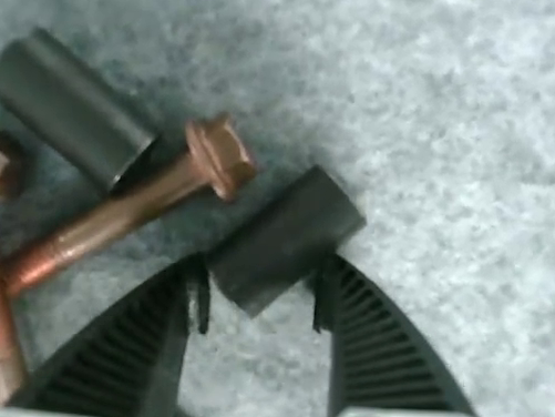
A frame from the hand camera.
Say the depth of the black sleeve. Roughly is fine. About 0.11 m
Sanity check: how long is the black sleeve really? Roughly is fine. About 0.03 m
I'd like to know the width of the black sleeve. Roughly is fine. About 0.02 m
